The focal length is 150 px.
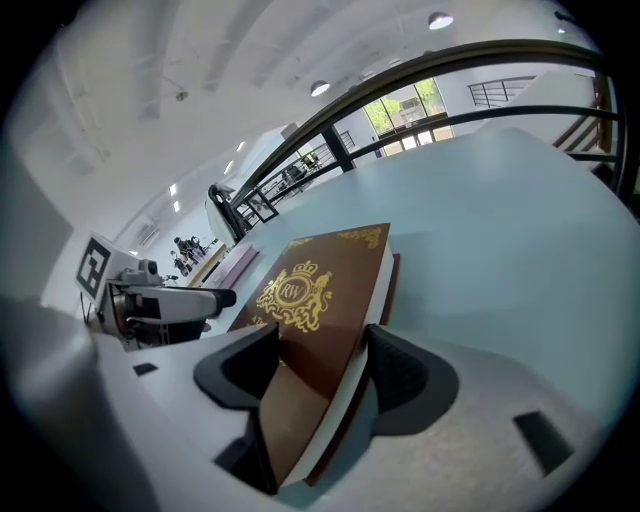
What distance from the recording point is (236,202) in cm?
129.0

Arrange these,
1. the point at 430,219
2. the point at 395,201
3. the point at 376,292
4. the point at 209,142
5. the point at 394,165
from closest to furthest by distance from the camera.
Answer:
the point at 376,292 → the point at 430,219 → the point at 395,201 → the point at 394,165 → the point at 209,142

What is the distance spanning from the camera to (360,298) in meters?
0.109

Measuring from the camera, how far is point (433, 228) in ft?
0.520

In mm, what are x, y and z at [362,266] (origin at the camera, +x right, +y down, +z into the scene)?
(33, 12, 121)

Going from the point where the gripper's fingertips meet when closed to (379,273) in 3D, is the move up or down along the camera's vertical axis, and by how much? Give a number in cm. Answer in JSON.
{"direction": "up", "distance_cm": 3.6}

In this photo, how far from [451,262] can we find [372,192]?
0.805ft

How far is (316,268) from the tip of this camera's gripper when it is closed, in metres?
0.049

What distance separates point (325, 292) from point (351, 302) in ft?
0.077

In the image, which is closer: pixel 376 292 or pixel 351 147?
pixel 376 292

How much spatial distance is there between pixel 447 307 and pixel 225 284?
1.499 ft

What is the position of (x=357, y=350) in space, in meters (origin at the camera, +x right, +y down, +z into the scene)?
(0.025, 0.070, 0.094)

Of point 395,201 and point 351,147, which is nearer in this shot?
point 395,201

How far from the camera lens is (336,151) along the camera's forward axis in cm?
61.1

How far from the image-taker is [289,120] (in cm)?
381.5

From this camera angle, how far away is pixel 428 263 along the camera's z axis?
133 millimetres

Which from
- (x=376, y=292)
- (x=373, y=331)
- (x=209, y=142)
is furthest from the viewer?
(x=209, y=142)

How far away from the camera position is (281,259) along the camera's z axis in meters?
0.167

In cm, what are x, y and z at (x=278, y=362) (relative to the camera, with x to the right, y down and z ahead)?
(-3.5, 8.8, 10.2)

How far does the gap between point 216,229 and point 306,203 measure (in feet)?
3.050

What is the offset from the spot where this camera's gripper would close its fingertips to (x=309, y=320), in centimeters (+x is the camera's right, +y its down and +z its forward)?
(-0.3, 0.2, 0.8)

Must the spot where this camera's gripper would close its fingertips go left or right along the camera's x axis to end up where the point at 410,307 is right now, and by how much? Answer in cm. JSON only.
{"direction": "right", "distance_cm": 8.3}

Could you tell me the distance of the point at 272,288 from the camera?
5.79 inches

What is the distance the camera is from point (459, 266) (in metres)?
0.111

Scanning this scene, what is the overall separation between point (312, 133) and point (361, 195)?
0.489m

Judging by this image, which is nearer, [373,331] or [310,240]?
[373,331]

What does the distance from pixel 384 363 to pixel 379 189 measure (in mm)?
323
